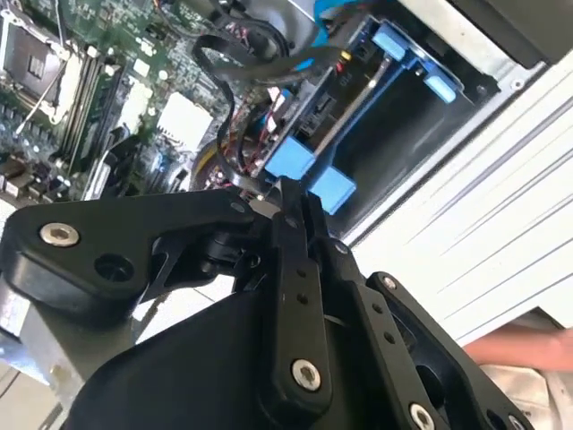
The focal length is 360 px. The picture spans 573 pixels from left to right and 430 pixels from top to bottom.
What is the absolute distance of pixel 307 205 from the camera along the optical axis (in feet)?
0.476

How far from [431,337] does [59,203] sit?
10.0 cm

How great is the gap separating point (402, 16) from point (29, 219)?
171 mm

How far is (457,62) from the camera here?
0.550 feet

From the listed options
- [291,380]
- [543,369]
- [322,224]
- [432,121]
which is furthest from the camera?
[543,369]

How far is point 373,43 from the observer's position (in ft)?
0.570

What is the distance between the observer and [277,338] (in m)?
0.068

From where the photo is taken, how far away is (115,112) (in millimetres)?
374

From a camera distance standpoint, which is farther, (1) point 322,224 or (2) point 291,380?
(1) point 322,224

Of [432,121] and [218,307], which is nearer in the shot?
[218,307]

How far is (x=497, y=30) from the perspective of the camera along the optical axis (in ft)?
0.478

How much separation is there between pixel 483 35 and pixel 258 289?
5.60 inches

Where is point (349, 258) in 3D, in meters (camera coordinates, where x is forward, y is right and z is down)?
(0.121, 0.022, 0.015)

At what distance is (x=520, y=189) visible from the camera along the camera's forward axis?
33.9 cm

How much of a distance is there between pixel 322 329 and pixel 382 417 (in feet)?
0.065

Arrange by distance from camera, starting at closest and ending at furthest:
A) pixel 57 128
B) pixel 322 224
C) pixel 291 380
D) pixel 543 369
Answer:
1. pixel 291 380
2. pixel 322 224
3. pixel 57 128
4. pixel 543 369

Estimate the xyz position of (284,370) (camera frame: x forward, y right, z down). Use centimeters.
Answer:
(6.3, 0.0, 2.8)

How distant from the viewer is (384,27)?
166 mm

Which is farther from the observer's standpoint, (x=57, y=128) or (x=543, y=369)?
(x=543, y=369)

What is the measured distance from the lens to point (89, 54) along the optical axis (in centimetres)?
32.8

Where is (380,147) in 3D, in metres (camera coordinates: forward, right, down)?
(0.270, 0.073, -0.050)

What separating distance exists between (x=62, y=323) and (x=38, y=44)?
0.399 m
